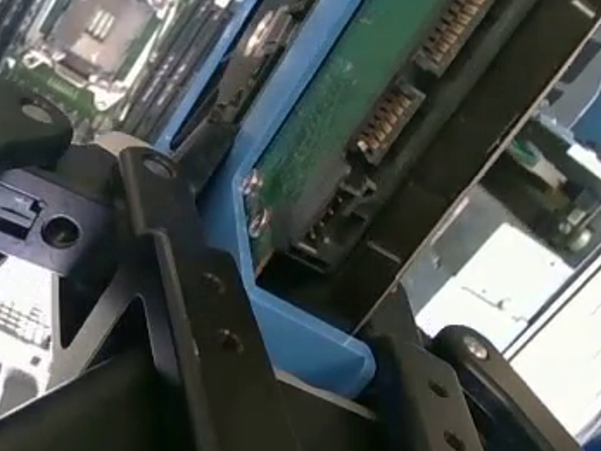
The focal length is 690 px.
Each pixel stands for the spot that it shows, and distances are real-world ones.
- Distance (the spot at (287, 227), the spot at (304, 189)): 7 mm
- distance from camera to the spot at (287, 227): 120 mm
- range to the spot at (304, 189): 120 mm
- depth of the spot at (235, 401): 76 mm
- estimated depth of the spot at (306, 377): 113 mm
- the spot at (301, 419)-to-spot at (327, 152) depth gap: 24 mm
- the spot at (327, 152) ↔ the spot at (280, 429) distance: 56 mm
